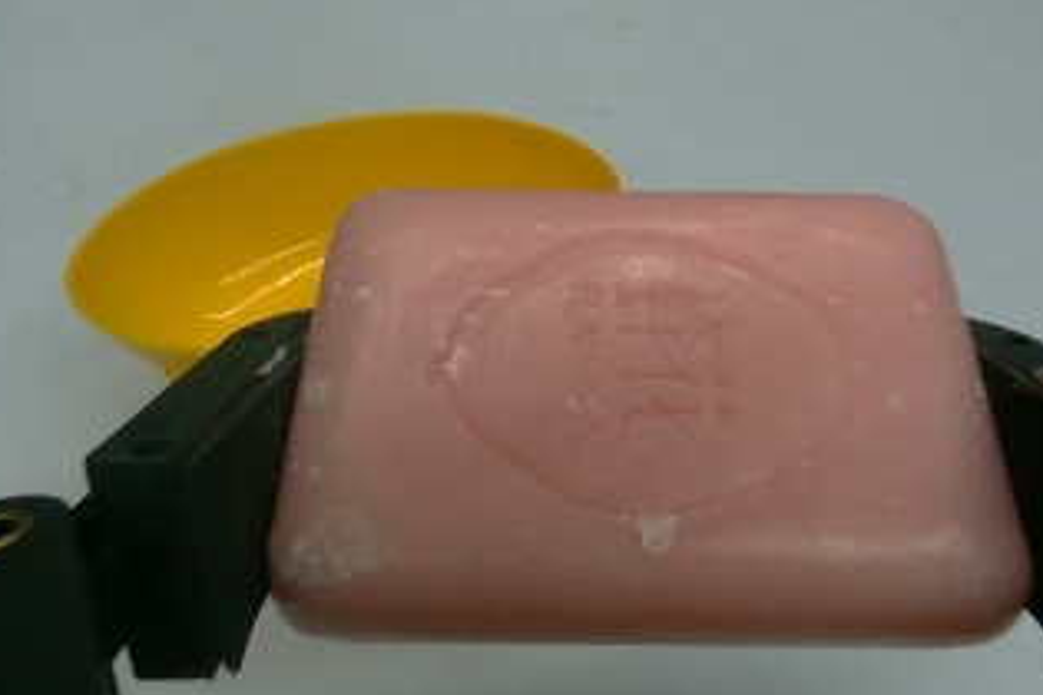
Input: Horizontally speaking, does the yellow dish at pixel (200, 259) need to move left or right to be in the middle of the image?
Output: right
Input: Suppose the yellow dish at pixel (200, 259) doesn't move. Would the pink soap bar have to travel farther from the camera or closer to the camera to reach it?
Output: farther
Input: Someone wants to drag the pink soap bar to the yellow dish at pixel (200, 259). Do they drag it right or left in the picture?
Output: left
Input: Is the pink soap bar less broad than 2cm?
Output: no
